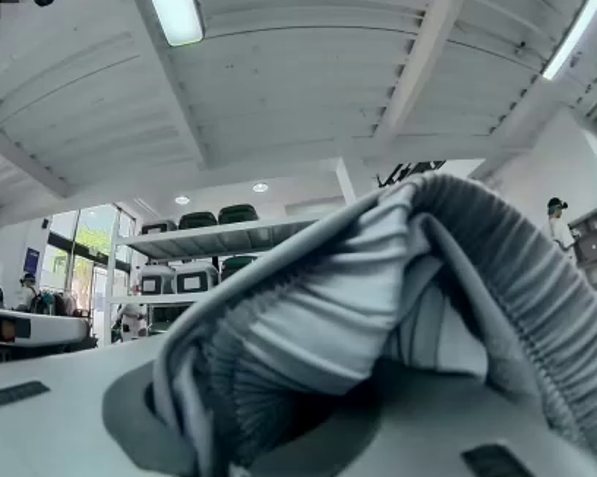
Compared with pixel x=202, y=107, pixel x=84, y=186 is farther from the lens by 0.39 m.
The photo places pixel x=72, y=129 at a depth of 1.20 m.
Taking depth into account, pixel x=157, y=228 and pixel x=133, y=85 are 1.15 m apart.
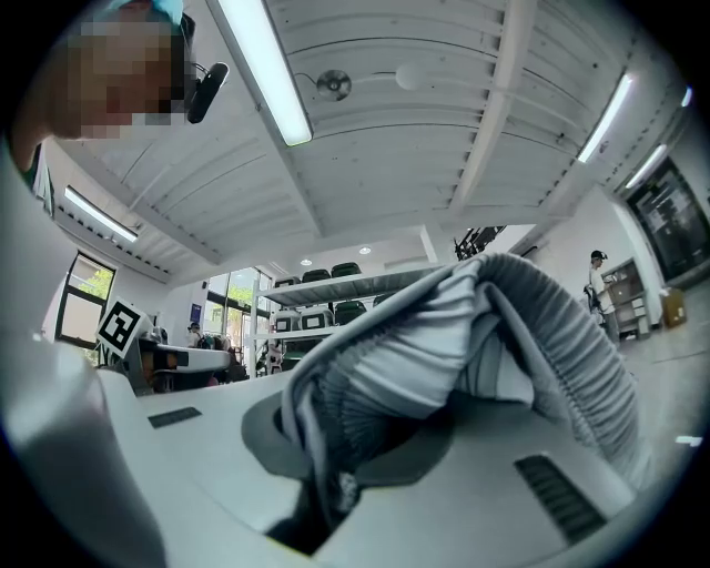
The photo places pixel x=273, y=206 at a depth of 1.84 m.
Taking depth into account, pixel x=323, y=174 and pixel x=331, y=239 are 0.89 m apart.
